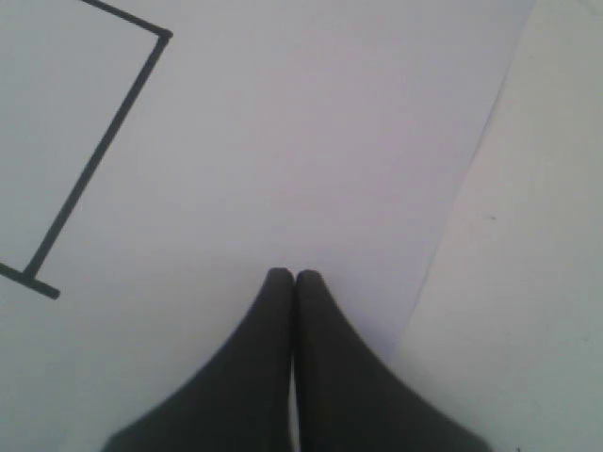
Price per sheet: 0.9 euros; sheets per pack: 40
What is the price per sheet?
0.9 euros

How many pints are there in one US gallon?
8 pints

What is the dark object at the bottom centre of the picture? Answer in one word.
Gripper

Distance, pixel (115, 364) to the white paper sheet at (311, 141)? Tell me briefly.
The distance is about 8.4 cm.

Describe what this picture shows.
A dark two-fingered gripper points at a pale, sheet-like surface with dark lines on it, next to an off-white surface on the right.

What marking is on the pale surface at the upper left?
Straight dark lines meeting at corners

